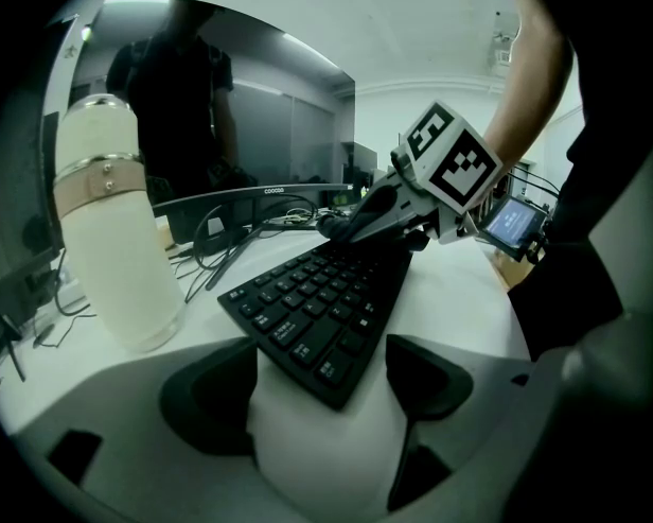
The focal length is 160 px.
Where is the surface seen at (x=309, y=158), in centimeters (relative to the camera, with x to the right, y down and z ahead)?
(-3.9, -23.5, 32.5)

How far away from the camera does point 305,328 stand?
10.8 cm

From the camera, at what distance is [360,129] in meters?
2.701

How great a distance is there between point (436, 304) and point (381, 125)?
3.692m

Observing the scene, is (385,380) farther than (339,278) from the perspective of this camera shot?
No

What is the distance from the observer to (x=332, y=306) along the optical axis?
130 mm

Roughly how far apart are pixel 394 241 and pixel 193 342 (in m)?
0.262

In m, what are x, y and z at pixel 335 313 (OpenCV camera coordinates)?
(0.007, 0.041, 0.121)

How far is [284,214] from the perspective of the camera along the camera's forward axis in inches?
21.24

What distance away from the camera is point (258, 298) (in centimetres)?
12.8

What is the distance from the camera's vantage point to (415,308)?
16.0 centimetres

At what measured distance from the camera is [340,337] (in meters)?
0.105

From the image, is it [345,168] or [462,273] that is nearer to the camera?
[462,273]

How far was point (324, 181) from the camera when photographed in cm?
39.0

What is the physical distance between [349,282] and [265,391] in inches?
4.65

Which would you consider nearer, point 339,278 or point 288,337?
point 288,337

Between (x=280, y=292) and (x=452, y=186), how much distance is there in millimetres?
177

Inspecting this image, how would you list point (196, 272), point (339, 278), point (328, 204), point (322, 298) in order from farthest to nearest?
point (328, 204) → point (196, 272) → point (339, 278) → point (322, 298)

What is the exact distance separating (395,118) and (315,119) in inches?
134.06

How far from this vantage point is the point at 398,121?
2.300m

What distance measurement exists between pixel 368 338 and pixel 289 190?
307 millimetres

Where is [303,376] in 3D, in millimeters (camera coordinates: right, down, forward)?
(-13, 66, 80)

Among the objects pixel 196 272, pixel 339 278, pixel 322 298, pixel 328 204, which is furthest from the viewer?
pixel 328 204
